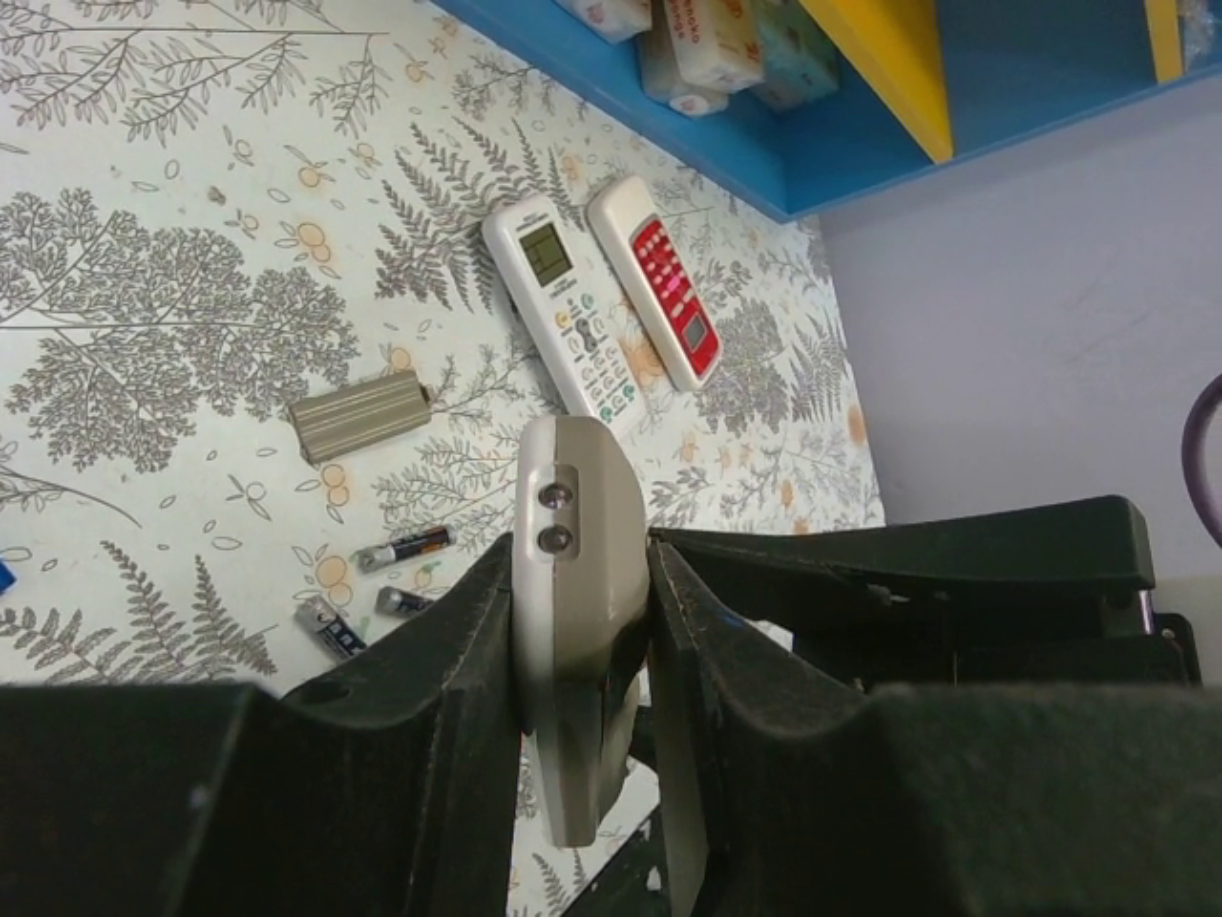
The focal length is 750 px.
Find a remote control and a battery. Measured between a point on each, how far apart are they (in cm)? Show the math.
Remote control: pixel (625, 220), depth ~ 43.3 cm
Battery: pixel (319, 619), depth ~ 27.1 cm
Gap across the image ~ 23.0 cm
Depth gap = 43.3 - 27.1 = 16.2 cm
Distance = sqrt(gap across the image**2 + depth gap**2) = sqrt(23.0**2 + 16.2**2) = 28.1 cm
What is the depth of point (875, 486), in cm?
73.8
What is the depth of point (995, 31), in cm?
52.6
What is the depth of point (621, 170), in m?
0.466
